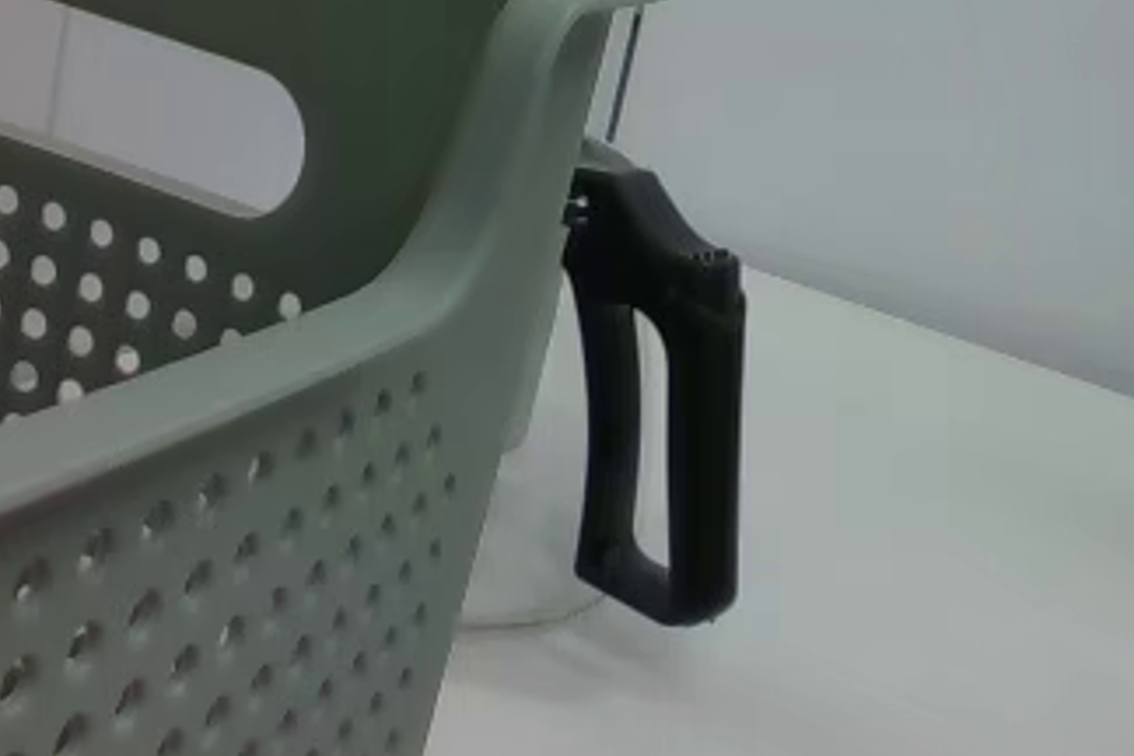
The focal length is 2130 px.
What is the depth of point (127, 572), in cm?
21.3
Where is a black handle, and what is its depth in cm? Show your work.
Location: (635, 257)
Endpoints: (649, 174), (670, 625)
Size in pixels = √((670 − 649)² + (625 − 174)²) = 451 px
Real size ≈ 11.1 cm
Distance = focal length × real size / size in pixels = 2130 × 11.1 / 451 = 52.4 cm
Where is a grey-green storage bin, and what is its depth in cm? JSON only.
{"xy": [19, 684], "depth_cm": 20.4}
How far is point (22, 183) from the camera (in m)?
0.380
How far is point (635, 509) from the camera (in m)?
0.540
